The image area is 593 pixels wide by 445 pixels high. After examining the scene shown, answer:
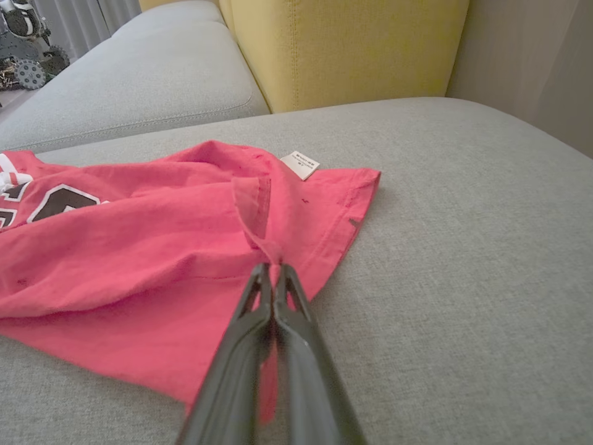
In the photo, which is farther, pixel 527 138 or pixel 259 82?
pixel 259 82

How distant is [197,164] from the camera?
231mm

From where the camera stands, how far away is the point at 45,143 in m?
0.499

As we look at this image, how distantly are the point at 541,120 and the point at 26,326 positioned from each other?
61.4cm

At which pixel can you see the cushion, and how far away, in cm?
(343, 49), 49.1 cm

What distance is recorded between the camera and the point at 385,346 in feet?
0.506

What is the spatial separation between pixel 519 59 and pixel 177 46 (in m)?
0.794

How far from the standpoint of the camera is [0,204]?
0.187m

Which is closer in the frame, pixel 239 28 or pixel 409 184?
pixel 409 184

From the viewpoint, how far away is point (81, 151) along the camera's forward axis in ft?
1.151

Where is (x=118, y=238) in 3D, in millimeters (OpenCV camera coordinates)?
(-96, 9, 156)

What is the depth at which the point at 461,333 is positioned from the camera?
0.524ft

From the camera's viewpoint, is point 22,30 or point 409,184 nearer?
point 409,184

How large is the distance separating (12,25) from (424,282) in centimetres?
315.8

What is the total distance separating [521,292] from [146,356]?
20.3 centimetres

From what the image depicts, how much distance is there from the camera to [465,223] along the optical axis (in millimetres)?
219

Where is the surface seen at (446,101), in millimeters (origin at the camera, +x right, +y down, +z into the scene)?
(207, -167, 450)

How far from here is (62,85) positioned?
664 mm
